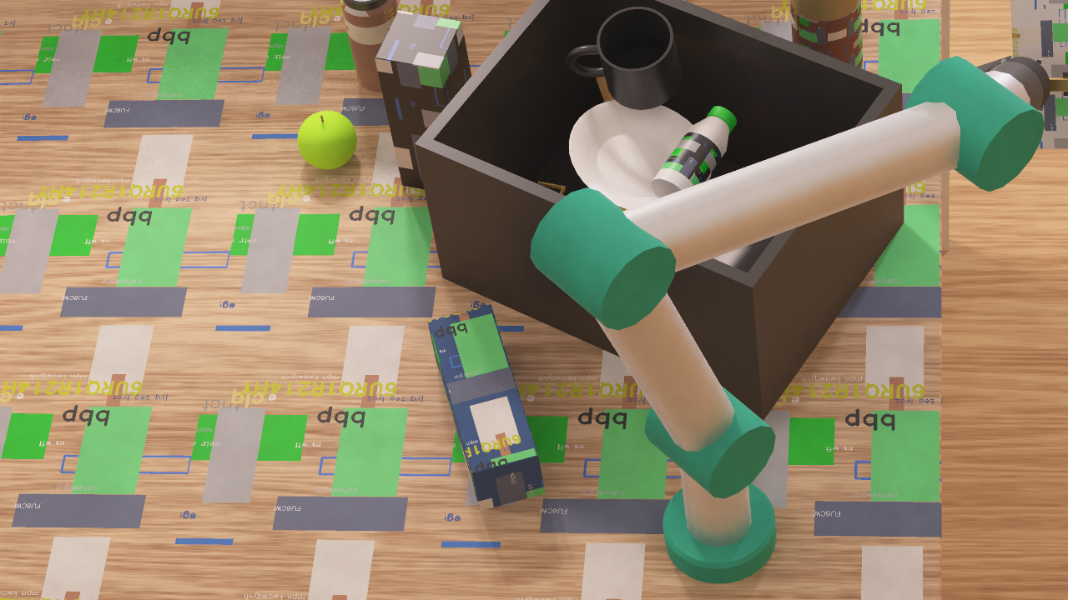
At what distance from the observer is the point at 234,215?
3.314 metres

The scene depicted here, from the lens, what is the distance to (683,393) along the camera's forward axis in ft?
8.847

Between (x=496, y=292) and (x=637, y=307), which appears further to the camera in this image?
(x=496, y=292)

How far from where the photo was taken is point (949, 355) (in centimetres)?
398.6

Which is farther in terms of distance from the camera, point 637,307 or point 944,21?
point 944,21

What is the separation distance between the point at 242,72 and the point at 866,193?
1078 millimetres

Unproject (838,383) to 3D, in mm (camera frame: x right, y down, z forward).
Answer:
(315, 87, 3082)

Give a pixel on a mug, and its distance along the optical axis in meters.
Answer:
(634, 58), 3.170 meters

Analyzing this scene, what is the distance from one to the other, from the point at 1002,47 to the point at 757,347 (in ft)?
4.874

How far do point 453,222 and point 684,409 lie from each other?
0.496 m

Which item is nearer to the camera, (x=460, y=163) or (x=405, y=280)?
(x=460, y=163)

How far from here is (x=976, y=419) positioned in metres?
3.916

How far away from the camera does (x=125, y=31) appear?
11.521ft

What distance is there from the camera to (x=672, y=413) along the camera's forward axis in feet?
8.951

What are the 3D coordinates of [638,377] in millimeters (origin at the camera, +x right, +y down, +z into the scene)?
(94, 70, 2674)

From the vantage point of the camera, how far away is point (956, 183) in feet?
13.677

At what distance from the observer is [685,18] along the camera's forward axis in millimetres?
3139

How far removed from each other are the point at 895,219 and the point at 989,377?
830mm
